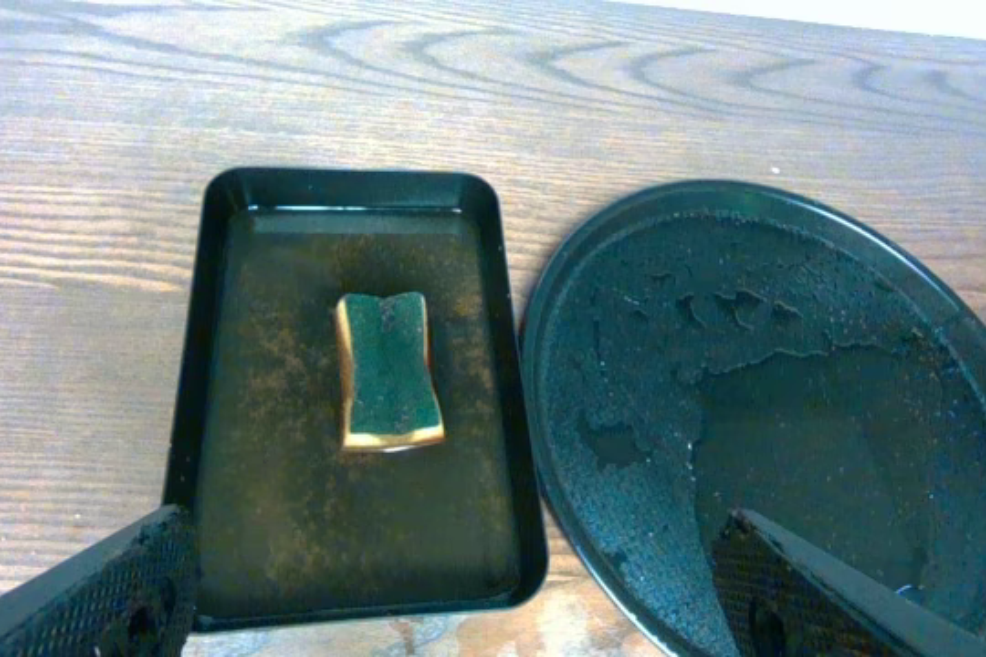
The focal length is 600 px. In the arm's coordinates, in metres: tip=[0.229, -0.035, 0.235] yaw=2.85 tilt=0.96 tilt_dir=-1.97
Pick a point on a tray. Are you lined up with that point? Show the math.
Tray: pixel (346, 535)
Where the gripper would land if lowered straight down: (386, 614)
Gap right in the picture ~ -0.023 m
Gap up in the picture ~ 0.039 m
Picture right, in the arm's axes = (cos(yaw), sin(yaw)) = (cos(2.85), sin(2.85)) = (-0.958, 0.287)
Picture up, in the arm's axes = (-sin(yaw), cos(yaw)) = (-0.287, -0.958)
Move = gap right * picture right + gap up * picture up = -0.023 * (-0.958, 0.287) + 0.039 * (-0.287, -0.958) = (0.011, -0.044) m
Goal = tip + move = (0.229, -0.035) + (0.011, -0.044) = (0.240, -0.079) m
Length of the move = sqrt(0.011**2 + (-0.044)**2) = 0.045 m
Lined up (within 0.02 m)? 0.045 >= 0.02, so no
